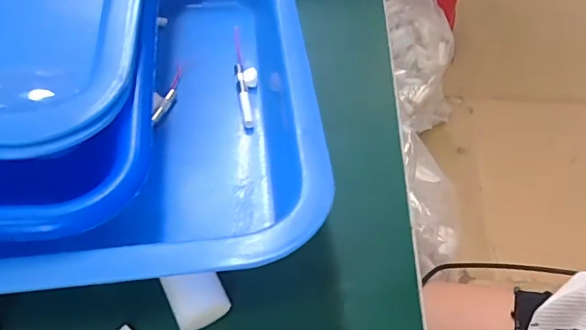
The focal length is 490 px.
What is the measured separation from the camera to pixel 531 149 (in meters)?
1.138

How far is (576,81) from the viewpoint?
5.819 feet

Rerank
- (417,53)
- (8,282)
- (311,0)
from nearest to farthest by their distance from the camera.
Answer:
(8,282) < (311,0) < (417,53)

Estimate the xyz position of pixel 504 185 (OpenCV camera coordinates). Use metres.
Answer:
(0.482, 0.047, 1.109)

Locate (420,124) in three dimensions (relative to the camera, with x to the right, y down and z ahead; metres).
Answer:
(0.307, -0.096, 1.171)

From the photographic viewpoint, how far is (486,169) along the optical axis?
1.133m

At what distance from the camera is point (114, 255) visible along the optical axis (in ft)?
0.509

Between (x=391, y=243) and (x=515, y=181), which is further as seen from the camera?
(x=515, y=181)

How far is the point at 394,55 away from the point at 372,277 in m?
0.842

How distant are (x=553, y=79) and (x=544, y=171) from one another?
0.822 metres

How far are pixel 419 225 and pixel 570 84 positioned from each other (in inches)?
62.63

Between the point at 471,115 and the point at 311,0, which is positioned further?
the point at 471,115

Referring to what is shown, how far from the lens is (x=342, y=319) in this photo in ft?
0.671

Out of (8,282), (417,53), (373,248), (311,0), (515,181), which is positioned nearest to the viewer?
(8,282)

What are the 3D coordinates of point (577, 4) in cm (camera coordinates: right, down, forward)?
(96.1, -54.0, 164.6)

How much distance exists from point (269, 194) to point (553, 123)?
114.5 cm

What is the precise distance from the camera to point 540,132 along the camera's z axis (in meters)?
1.149

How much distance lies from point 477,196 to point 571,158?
0.241 m

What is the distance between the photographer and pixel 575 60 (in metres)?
1.748

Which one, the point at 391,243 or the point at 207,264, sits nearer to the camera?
the point at 207,264

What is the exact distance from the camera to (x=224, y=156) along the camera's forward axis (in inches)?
8.86

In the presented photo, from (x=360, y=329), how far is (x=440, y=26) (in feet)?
2.777

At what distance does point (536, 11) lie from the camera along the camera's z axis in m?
1.679
